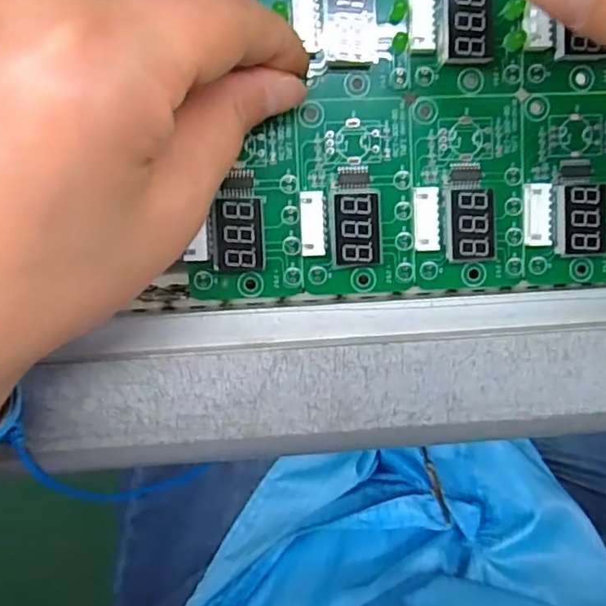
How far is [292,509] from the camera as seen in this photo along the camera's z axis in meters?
0.364

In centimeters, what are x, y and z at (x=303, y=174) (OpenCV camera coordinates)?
(0.0, -4.2, 19.3)

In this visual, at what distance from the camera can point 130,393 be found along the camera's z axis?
19.4 cm

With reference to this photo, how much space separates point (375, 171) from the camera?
0.193m

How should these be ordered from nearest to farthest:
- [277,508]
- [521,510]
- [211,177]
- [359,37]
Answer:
[211,177]
[359,37]
[521,510]
[277,508]

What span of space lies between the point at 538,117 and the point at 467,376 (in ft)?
0.286

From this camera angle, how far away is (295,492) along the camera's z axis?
14.40 inches

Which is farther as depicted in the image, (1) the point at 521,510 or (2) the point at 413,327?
(1) the point at 521,510

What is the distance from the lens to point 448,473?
1.233 feet

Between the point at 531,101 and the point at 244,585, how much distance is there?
0.940 ft

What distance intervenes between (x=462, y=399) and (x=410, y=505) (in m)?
0.160

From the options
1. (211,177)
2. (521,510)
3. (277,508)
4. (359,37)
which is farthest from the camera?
(277,508)

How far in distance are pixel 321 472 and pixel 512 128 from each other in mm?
243

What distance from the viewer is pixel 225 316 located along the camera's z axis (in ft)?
0.644

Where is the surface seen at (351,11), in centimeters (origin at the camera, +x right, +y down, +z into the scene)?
(1.5, -8.9, 17.8)

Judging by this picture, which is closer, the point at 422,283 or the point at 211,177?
the point at 211,177

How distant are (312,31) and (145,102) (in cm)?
8.2

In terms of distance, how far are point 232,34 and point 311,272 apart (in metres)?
0.083

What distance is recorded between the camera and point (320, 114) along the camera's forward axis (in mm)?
190

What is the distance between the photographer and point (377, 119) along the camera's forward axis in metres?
0.190

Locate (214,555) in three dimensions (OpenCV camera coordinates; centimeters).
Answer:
(-5.0, 14.3, 36.9)

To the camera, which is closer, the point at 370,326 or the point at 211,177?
the point at 211,177

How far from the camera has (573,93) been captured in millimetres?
189
